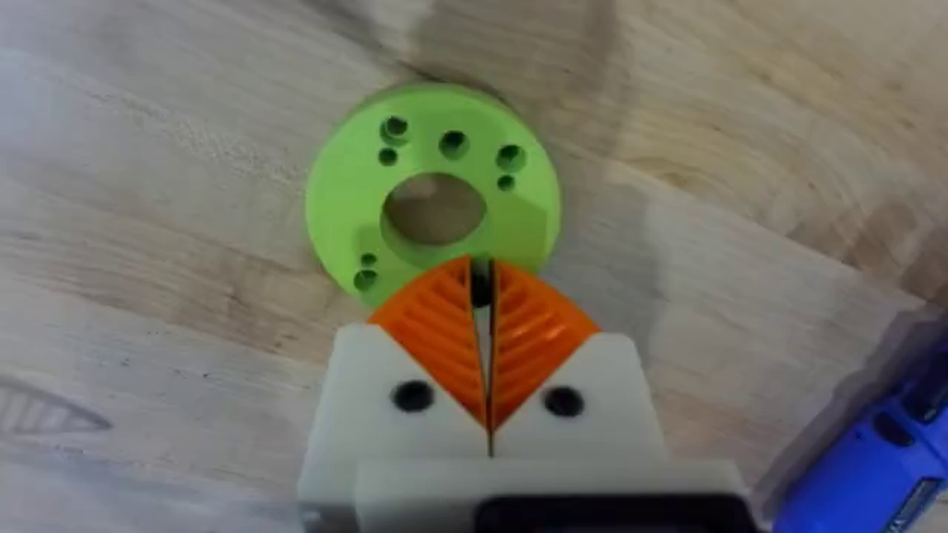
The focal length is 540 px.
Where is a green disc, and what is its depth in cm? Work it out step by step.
Position in the image: (430, 128)
Opposite edges: (307, 213), (550, 160)
Span in the image = √((550 - 307)² + (213 - 160)²) = 249 px
True span ≈ 8.4 cm
Distance = focal length × true span / span in the image = 540 × 8.4 / 249 = 18.2 cm
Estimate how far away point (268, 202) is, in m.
0.20
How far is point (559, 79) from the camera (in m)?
0.19
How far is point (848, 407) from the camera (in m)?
0.28
